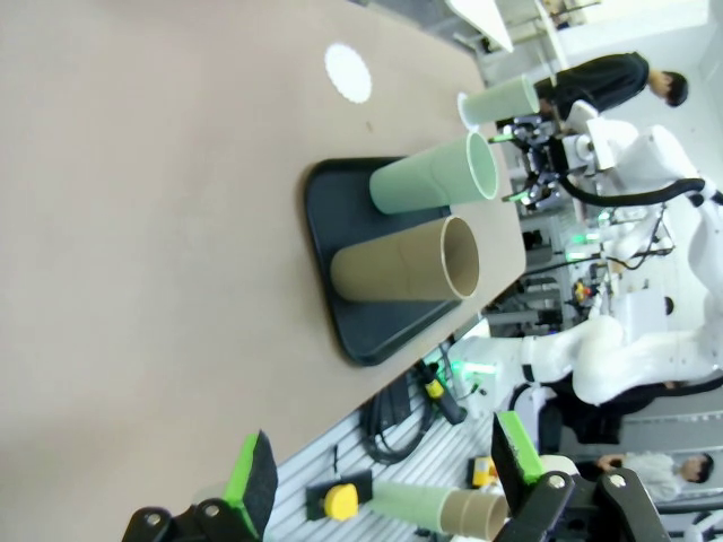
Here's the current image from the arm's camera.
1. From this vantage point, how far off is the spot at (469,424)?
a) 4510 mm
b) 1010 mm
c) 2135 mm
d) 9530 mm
b) 1010 mm
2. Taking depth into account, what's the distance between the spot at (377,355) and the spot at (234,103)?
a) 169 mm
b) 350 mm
b) 350 mm
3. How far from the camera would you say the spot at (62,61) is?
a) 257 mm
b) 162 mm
a) 257 mm
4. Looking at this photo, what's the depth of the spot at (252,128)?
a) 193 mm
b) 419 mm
b) 419 mm
